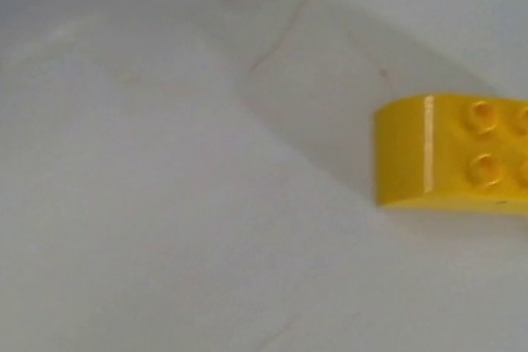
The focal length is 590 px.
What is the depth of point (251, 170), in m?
0.178
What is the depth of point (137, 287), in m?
0.167
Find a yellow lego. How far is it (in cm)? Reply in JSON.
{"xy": [452, 151], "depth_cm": 16.8}
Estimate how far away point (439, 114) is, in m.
0.171
